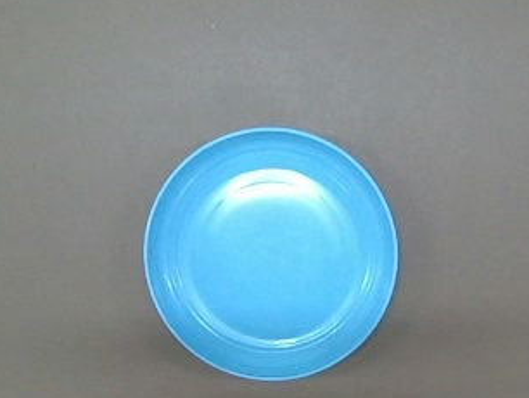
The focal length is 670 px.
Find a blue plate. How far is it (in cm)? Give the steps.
Pixel: (270, 232)
Opposite edges: (144, 254), (396, 254)
Size in the image = 396 - 144 = 252 px
Actual size ≈ 19.7 cm
Depth = focal length · actual size / size in the image = 670 · 19.7 / 252 = 52.4 cm
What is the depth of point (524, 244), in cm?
54.8
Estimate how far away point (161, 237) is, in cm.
52.8
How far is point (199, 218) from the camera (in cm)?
53.7
